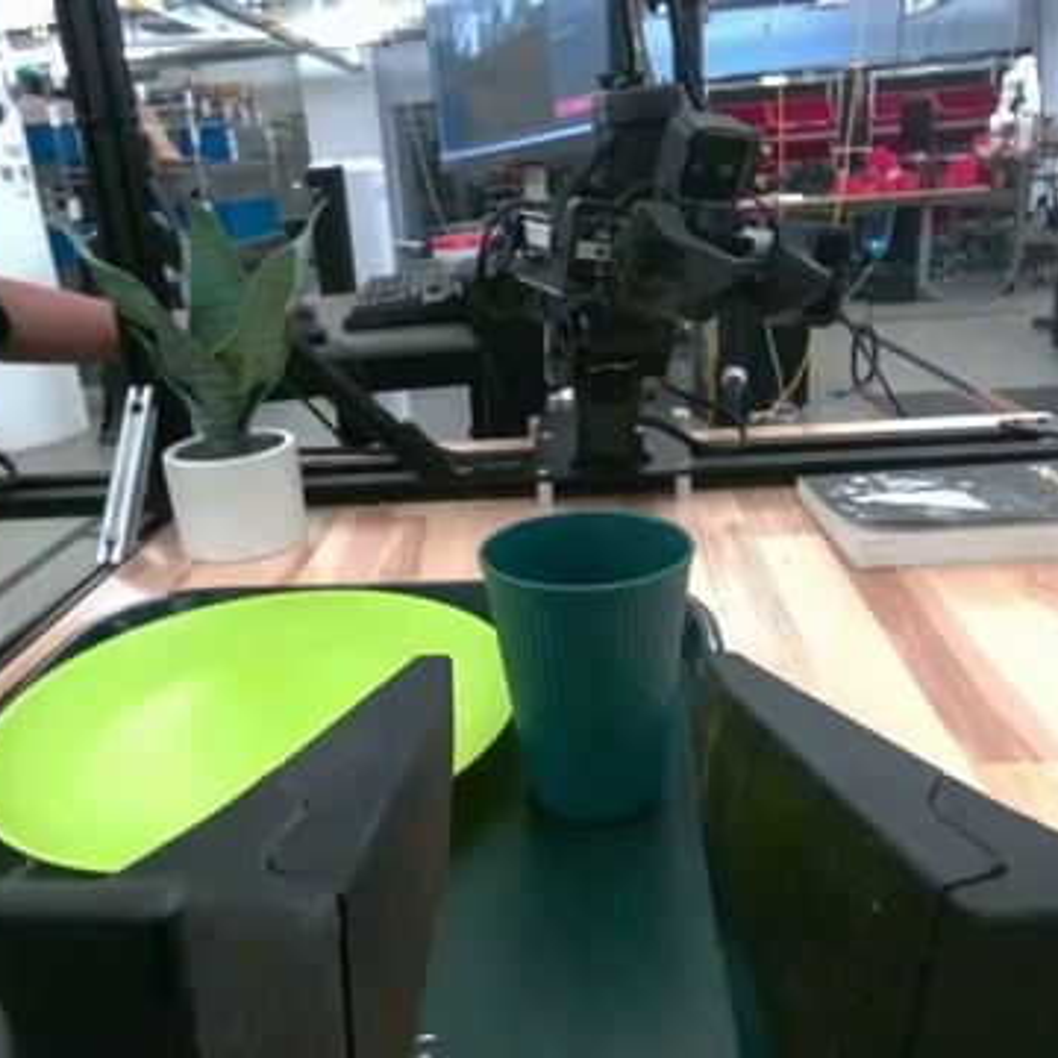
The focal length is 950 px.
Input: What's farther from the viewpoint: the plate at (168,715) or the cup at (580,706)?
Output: The plate
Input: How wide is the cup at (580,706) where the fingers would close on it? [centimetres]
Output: 6.6 centimetres
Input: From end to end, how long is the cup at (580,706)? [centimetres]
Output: 12.4 centimetres
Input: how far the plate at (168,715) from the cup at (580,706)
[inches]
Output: 9.1 inches
